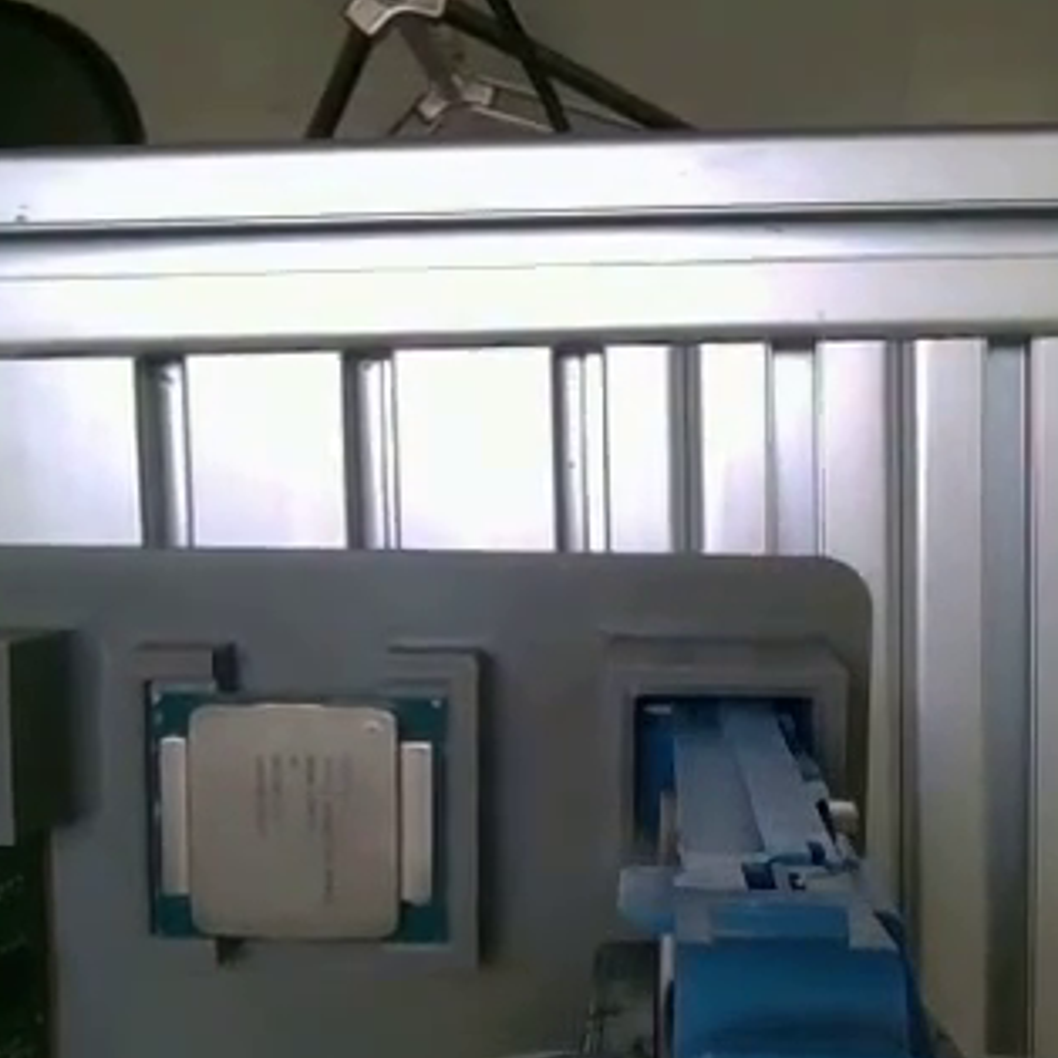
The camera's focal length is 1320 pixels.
will need to grip the silver chip at pixel (288, 780), how wide is it
(in cm)
Answer: 3.7 centimetres.
What's the z-distance of the silver chip at pixel (288, 780) from the camera (cm)?
Answer: 23.1 centimetres.
